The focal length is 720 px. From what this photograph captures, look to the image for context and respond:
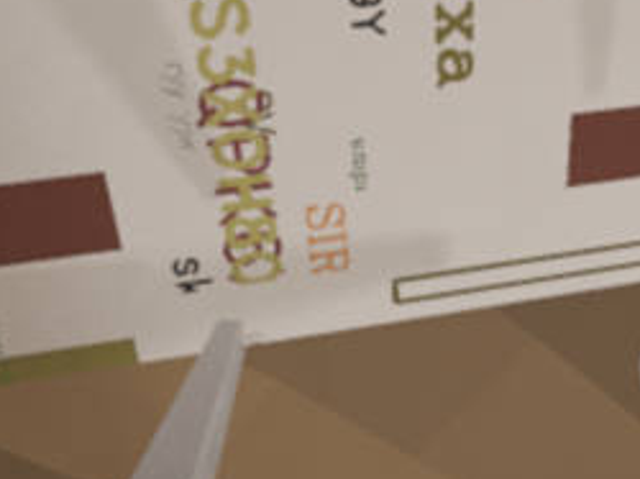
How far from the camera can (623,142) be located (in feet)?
0.485

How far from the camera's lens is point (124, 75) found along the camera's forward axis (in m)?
0.129

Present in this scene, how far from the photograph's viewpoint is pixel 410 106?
138 millimetres

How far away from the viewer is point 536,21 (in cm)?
13.2

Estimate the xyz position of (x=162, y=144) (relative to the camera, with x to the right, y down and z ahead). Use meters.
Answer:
(-0.030, -0.018, 0.137)

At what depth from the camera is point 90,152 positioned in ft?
0.447

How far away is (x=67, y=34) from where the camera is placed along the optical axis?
0.408 feet

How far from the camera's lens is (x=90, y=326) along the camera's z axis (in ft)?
0.511

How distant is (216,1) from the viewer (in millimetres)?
124

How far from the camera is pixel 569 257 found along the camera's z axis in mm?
162
